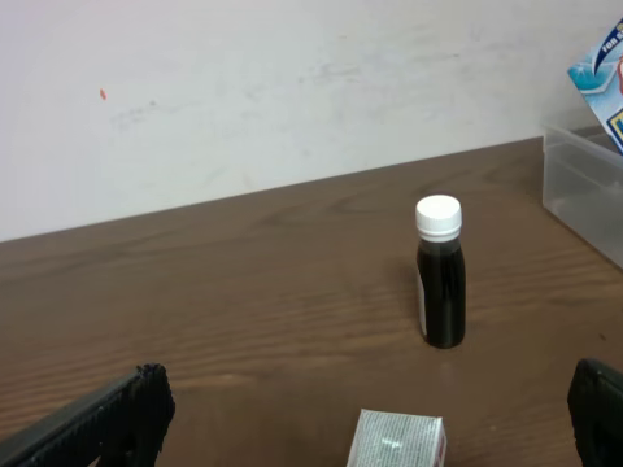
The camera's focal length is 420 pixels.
With a tolerance of 3.8 centimeters, is the gripper pointed at the white cap? (Y/N)
Answer:
N
How far off is the white cap from whoever took this picture, in centimetres?
Answer:
Its depth is about 27.7 centimeters.
